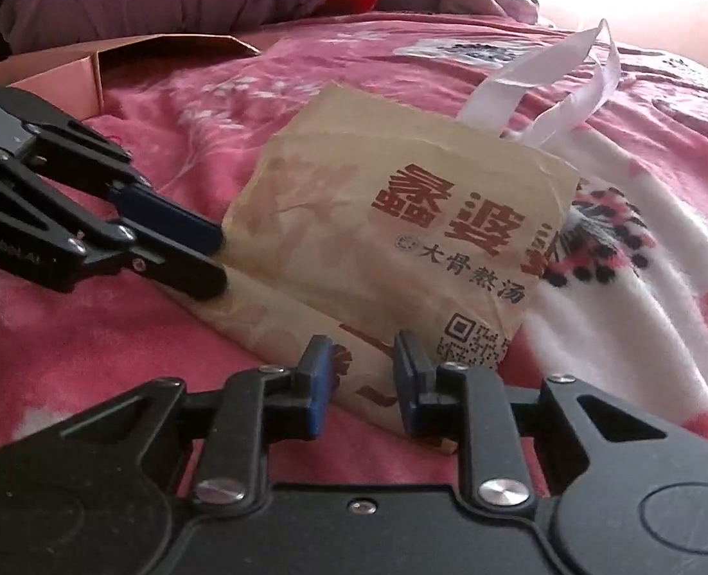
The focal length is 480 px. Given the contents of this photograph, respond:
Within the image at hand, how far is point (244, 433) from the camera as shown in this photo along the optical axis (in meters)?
0.07

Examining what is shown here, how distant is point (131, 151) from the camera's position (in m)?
0.31

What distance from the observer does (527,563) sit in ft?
0.15

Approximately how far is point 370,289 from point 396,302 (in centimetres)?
1.2

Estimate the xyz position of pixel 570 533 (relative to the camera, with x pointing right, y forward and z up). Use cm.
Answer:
(2.6, 4.9, -3.1)

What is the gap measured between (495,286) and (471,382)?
0.09m

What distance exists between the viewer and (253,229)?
215mm

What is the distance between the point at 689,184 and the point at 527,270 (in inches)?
7.18

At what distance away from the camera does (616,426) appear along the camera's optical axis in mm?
77

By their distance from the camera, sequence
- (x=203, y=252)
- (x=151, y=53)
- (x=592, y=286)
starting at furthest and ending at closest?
(x=151, y=53) → (x=203, y=252) → (x=592, y=286)

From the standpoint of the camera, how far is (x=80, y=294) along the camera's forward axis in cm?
18.5

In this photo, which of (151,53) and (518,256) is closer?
(518,256)

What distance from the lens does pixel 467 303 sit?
0.572ft

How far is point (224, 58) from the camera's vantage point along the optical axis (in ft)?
1.66

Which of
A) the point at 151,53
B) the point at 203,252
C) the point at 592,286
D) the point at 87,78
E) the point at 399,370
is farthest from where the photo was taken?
the point at 151,53

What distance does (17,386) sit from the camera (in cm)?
13.9

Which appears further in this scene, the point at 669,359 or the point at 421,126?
the point at 421,126

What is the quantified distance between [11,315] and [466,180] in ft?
0.70

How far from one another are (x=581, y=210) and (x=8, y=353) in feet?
0.91

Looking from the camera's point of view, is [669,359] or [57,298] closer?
[669,359]

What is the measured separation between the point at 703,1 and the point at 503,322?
3599mm

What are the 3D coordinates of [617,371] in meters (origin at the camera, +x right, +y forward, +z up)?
(0.090, 0.145, -0.031)

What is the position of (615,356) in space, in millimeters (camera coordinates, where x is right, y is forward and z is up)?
(92, 151, -27)
